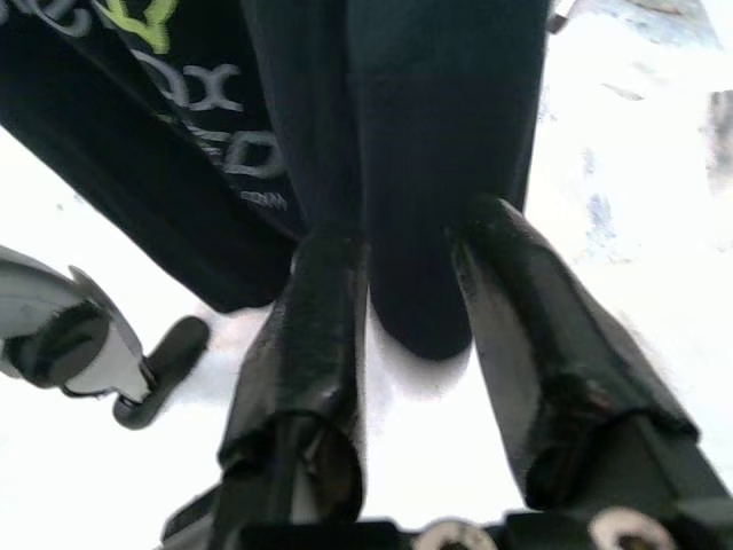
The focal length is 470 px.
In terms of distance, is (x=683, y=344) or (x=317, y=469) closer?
(x=317, y=469)

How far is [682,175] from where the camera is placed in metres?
0.792

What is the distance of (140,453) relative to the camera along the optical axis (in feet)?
2.194

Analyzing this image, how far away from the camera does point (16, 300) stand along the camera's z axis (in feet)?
1.091

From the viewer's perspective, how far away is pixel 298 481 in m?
0.065

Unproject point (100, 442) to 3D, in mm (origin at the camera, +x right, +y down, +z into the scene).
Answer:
(-401, 262, 677)

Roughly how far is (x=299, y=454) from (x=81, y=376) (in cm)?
42.7

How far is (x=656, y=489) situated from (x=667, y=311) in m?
0.771

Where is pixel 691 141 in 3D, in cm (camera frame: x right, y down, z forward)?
(57.9, -22.6, 81.5)

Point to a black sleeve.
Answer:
[441,171]

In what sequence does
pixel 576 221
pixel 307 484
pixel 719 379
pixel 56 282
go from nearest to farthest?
pixel 307 484 < pixel 56 282 < pixel 719 379 < pixel 576 221

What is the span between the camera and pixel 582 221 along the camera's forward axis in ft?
2.532

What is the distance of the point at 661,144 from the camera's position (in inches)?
32.19

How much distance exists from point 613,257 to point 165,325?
73.3 cm

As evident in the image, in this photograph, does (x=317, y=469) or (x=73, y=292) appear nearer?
(x=317, y=469)

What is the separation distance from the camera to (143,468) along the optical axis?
2.165 ft

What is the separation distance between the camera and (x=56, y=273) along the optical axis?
1.163ft

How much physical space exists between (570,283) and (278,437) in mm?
49
